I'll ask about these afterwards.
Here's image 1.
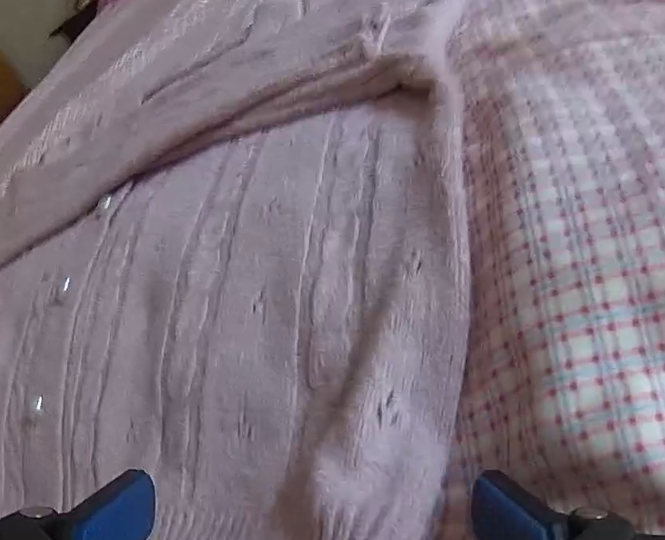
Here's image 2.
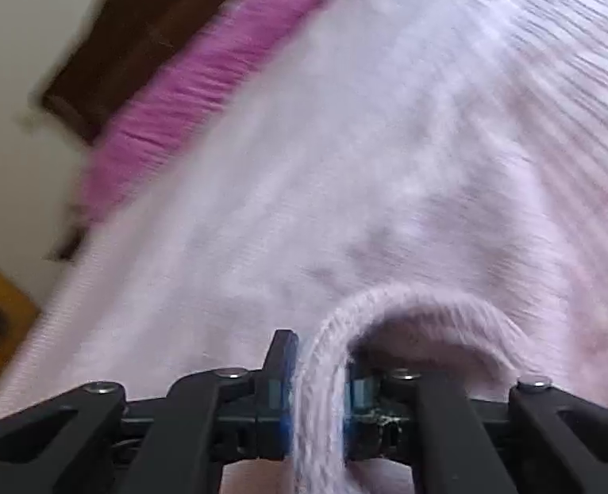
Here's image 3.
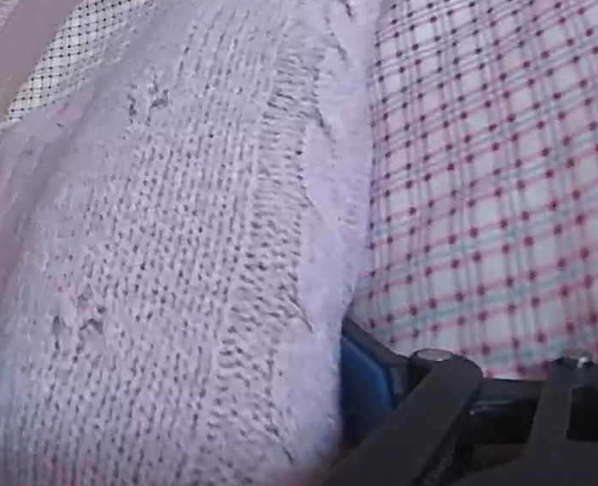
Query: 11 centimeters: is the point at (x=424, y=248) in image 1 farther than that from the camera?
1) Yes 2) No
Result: 1)
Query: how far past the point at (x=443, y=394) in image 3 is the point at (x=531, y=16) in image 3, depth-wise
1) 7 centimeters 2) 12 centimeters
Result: 1)
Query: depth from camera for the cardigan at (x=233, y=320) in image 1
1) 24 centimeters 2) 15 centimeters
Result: 1)
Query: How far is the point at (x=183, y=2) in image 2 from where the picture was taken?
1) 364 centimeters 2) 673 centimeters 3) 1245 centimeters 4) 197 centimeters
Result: 4)
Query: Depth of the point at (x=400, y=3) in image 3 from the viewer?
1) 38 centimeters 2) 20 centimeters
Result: 2)
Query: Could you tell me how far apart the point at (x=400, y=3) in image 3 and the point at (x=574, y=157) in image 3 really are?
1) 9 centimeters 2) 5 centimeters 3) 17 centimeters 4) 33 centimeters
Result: 1)
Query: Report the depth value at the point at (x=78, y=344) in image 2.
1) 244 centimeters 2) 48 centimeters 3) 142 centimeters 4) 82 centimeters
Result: 4)
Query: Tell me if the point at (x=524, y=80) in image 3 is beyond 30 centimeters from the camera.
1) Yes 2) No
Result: 2)
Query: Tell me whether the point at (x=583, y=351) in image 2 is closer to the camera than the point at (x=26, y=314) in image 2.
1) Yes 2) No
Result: 1)
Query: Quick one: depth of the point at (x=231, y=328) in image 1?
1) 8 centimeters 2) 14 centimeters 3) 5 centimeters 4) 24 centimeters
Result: 4)
